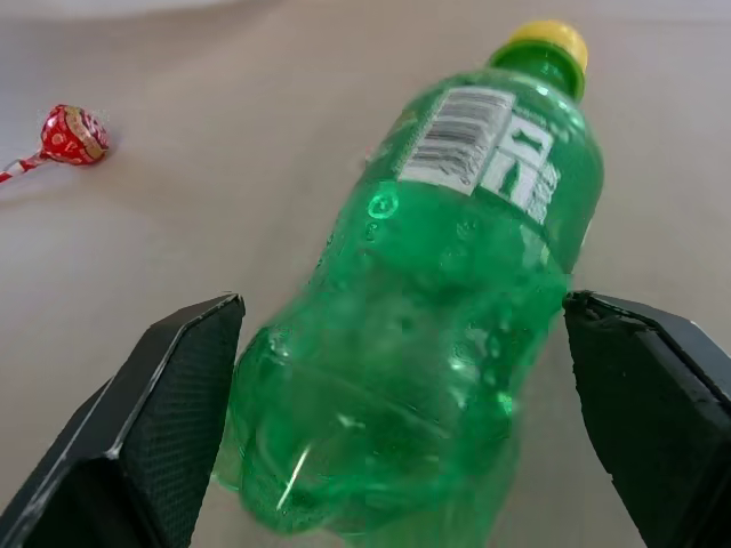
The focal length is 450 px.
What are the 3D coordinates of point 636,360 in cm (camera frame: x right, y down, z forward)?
(4.5, 1.4, 7.2)

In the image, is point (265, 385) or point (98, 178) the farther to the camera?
point (98, 178)

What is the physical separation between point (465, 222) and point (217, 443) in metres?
0.07

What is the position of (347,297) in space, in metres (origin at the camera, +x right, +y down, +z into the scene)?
(-0.002, 0.005, 0.094)

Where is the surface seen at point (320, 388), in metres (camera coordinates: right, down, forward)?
(-0.007, 0.021, 0.084)

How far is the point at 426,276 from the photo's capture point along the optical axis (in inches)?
3.59

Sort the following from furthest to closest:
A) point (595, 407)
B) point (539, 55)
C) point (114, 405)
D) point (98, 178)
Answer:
point (98, 178)
point (539, 55)
point (595, 407)
point (114, 405)

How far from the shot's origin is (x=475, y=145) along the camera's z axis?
0.337 ft

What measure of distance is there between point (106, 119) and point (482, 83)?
182mm

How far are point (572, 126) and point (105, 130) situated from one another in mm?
197

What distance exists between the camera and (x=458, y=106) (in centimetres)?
10.8

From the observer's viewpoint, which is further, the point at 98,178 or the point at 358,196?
the point at 98,178

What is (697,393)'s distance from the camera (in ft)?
0.20

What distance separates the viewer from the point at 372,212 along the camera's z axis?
9.8cm

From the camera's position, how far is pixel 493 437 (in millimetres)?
88

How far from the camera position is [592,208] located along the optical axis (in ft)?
0.37

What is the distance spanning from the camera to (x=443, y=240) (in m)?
0.09

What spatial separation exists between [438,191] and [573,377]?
0.173ft

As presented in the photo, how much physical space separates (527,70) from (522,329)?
79 mm

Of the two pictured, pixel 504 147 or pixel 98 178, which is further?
pixel 98 178

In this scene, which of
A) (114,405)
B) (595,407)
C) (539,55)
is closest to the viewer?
(114,405)

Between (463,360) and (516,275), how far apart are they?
0.02m

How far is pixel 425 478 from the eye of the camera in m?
0.08
